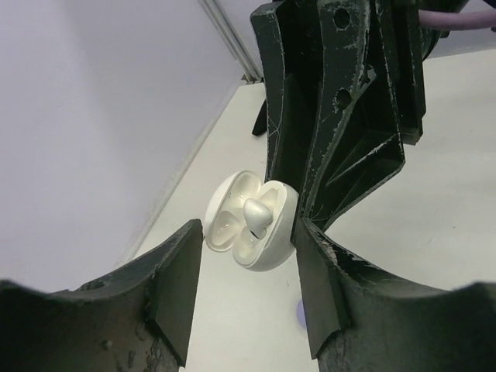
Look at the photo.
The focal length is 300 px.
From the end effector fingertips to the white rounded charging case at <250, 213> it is 0.6 centimetres.
